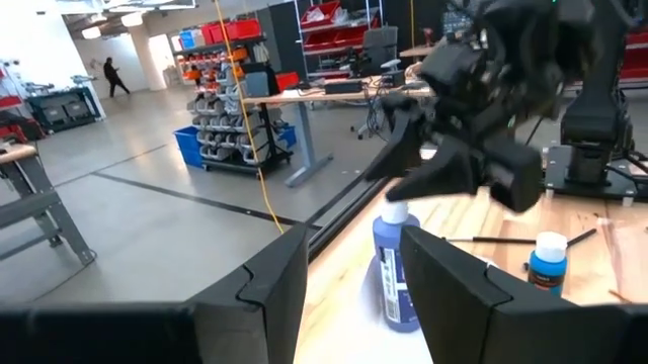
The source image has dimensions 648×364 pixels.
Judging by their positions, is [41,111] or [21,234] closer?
[21,234]

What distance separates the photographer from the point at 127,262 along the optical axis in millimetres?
2186

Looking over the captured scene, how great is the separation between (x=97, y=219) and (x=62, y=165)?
7.181ft

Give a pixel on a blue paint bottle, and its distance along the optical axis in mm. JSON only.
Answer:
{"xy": [394, 272], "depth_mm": 344}

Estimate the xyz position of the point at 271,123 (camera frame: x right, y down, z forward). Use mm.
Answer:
(-533, -596, 3190)

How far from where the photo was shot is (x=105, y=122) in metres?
5.811

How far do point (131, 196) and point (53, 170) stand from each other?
189.7 centimetres

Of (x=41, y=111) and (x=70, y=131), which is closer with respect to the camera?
(x=41, y=111)

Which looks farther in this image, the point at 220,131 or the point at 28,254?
the point at 220,131

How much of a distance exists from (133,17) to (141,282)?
4720 mm

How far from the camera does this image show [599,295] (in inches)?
15.20

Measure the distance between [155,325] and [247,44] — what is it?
3047 millimetres

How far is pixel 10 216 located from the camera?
191.3 centimetres

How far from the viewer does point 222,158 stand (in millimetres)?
3348

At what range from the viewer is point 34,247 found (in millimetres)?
2552

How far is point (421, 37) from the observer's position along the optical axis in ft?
14.154

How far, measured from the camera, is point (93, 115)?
5524 millimetres

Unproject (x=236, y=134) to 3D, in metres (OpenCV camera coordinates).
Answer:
(-0.854, -0.474, 3.098)
